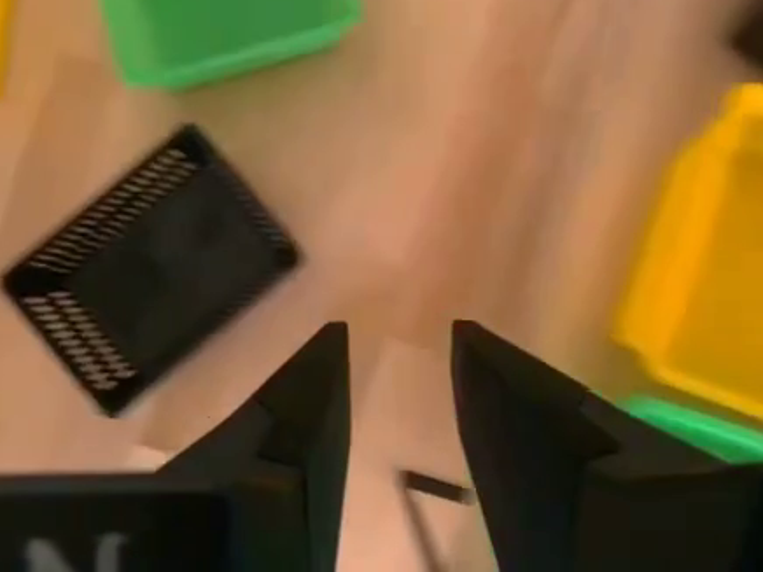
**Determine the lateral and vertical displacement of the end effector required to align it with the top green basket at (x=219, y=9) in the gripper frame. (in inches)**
You'd move 4.2 inches left and 3.1 inches up.

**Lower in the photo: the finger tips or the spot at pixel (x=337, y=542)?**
The spot at pixel (x=337, y=542) is lower in the photo.

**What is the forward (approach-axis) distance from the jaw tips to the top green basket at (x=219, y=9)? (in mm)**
Still 350 millimeters.

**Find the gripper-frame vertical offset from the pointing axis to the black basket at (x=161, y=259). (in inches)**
Shift 3.5 inches down.

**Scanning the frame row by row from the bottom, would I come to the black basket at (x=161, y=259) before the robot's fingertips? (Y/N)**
N.

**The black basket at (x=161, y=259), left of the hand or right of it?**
For the black basket at (x=161, y=259), it's left.

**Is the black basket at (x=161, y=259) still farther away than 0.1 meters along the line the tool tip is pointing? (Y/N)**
Y

